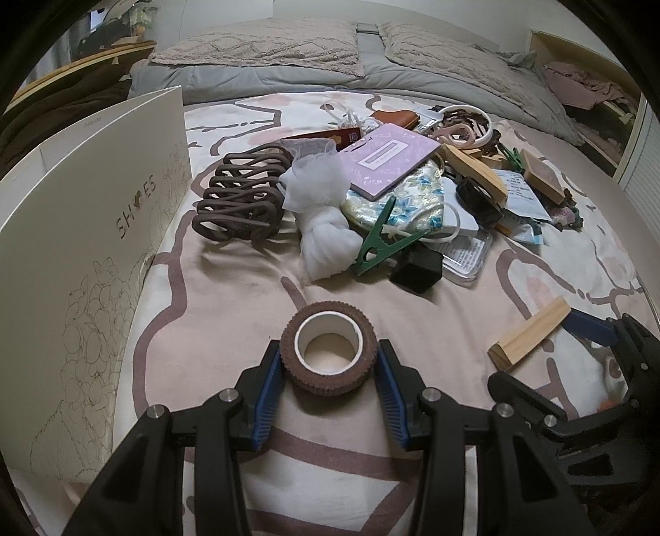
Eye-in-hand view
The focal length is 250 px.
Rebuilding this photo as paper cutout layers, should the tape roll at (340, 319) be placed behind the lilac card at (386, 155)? no
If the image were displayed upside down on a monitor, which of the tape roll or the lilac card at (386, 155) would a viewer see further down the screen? the lilac card
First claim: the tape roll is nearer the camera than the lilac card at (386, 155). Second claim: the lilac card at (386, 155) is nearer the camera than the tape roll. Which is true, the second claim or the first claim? the first claim
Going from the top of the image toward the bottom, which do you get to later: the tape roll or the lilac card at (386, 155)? the tape roll
